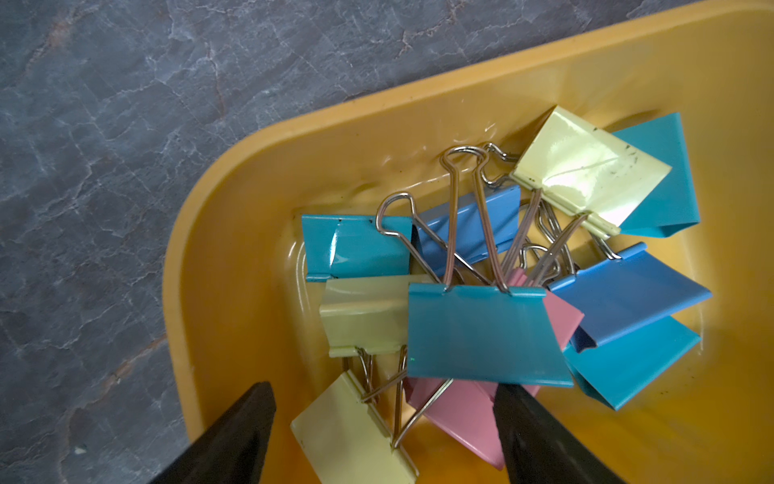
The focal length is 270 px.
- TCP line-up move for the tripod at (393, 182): Not visible.
- yellow-orange storage box position in the image: (251, 167)
